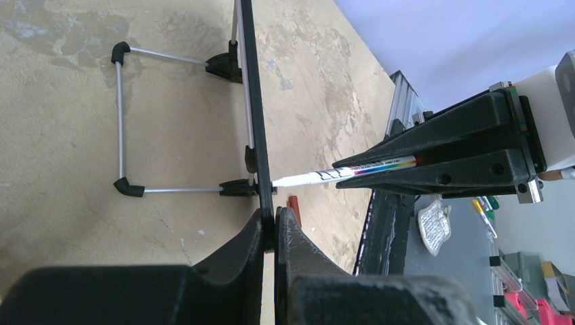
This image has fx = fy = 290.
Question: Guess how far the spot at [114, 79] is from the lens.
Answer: Somewhere near 0.285 metres.

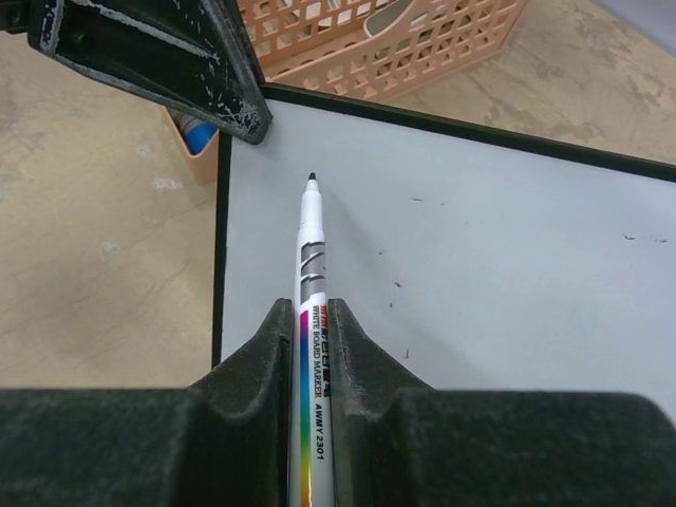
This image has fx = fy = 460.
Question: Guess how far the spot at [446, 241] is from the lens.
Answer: Somewhere near 0.214 metres.

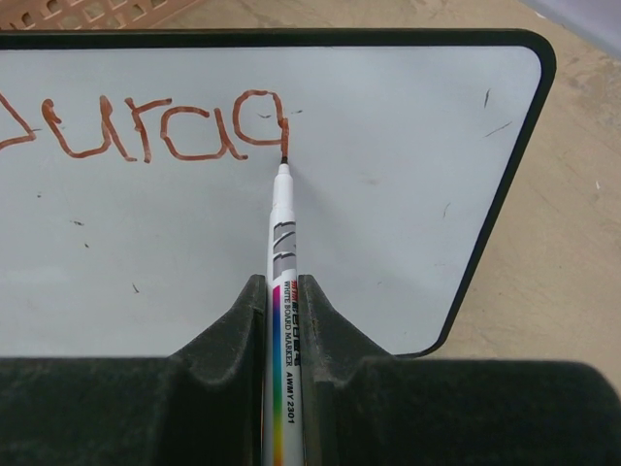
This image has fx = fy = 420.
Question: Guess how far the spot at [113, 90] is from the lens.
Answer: Somewhere near 0.157 metres.

